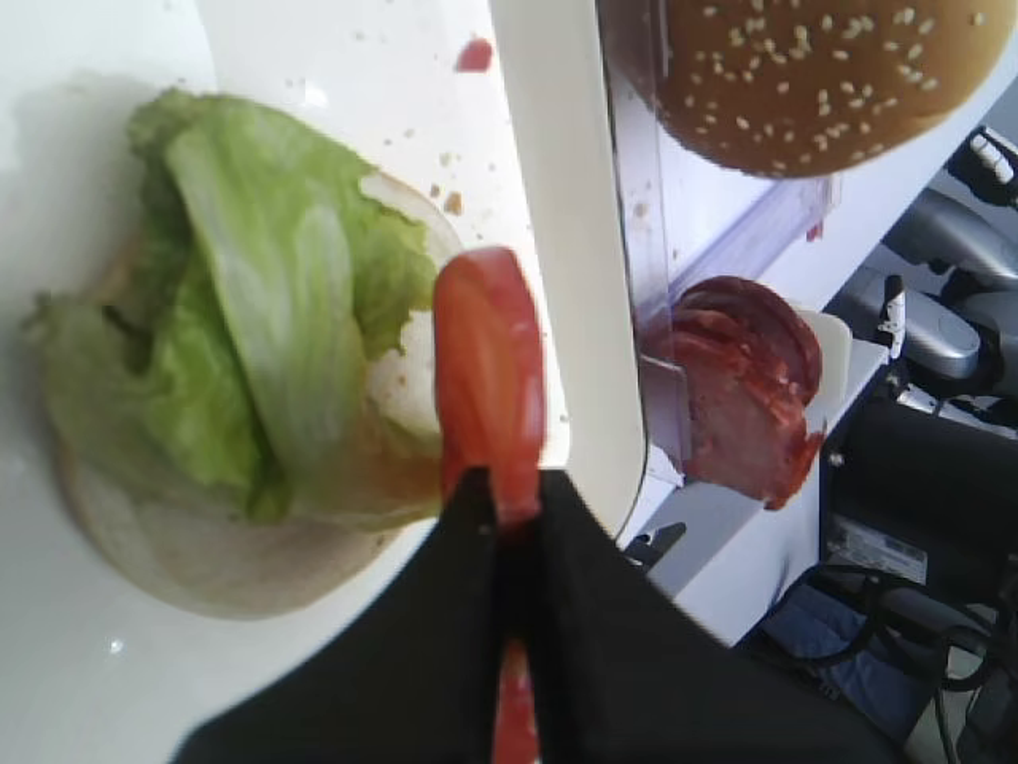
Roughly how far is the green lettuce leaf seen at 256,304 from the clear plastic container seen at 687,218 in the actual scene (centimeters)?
19.9

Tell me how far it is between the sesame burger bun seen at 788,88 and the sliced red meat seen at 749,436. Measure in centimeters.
10.8

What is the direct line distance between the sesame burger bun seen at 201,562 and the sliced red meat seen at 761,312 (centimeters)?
17.8

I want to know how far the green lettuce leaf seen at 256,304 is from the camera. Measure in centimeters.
11.0

